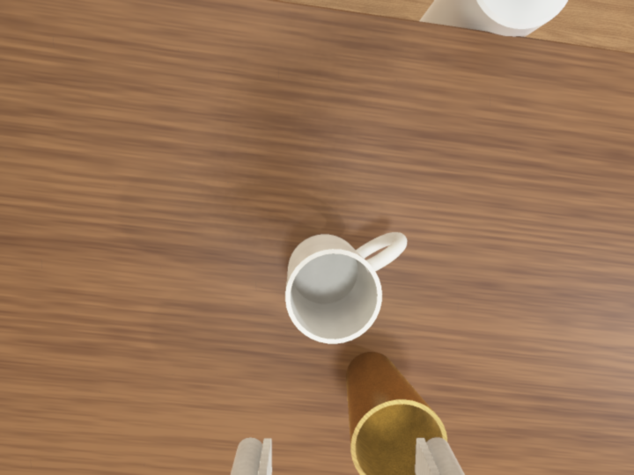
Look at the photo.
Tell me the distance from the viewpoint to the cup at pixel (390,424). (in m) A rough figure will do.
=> 0.36 m
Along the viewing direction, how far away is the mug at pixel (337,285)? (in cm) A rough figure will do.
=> 39 cm
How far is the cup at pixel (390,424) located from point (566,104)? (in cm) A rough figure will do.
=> 32 cm
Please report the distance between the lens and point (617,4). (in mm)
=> 1032 mm
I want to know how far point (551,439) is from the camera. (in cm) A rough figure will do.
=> 42 cm
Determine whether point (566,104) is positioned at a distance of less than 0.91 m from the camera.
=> Yes
